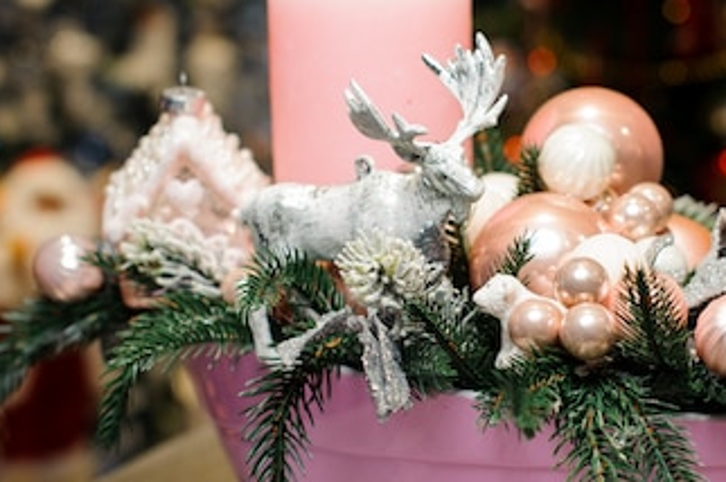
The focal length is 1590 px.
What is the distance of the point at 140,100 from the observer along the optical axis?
2.82 m

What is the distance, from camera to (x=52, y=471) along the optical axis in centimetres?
268

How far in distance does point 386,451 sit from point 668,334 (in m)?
0.16

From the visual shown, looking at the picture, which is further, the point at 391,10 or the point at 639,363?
the point at 391,10

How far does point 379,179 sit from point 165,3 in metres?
2.15

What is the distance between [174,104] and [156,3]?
6.52ft

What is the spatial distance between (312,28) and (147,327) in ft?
0.63

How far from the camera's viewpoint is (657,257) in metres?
0.78

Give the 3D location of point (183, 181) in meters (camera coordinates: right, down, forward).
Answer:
(-0.10, -0.03, 0.90)

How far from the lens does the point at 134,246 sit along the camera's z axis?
0.89 m

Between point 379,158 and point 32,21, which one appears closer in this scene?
point 379,158

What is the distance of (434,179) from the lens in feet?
2.51

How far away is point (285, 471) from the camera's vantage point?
78cm

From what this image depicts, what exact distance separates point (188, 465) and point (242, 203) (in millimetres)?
332

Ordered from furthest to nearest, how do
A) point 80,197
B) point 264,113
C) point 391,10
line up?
1. point 264,113
2. point 80,197
3. point 391,10

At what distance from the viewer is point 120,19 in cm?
284

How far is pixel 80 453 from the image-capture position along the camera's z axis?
270 centimetres

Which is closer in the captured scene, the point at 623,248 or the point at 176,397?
the point at 623,248

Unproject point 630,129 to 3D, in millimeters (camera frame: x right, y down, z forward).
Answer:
(150, -63, 885)

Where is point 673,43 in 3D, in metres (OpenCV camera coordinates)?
(0.51, -0.33, 2.61)

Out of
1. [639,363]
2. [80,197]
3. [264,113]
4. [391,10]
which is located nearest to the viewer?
[639,363]

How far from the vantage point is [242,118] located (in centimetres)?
298

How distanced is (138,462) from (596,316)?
0.55 metres
